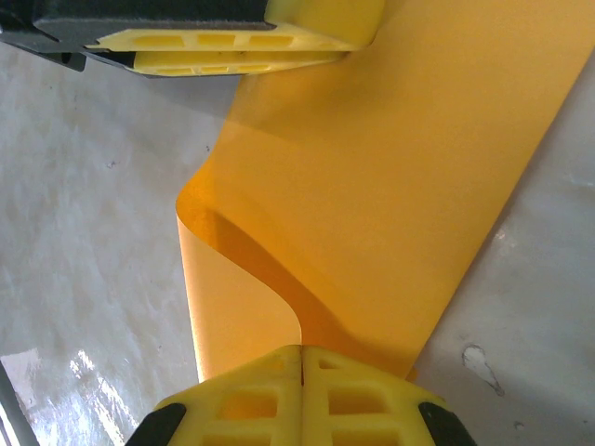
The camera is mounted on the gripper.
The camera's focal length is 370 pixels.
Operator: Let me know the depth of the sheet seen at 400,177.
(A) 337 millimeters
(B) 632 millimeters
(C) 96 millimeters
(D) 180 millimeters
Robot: (C)
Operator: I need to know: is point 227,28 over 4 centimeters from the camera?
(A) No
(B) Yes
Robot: (B)
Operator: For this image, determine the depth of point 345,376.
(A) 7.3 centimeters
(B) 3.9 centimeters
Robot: (A)
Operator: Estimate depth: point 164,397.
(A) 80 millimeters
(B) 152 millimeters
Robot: (B)
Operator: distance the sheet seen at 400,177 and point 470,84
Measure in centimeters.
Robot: 2.8 centimeters
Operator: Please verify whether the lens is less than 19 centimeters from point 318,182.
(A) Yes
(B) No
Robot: (A)
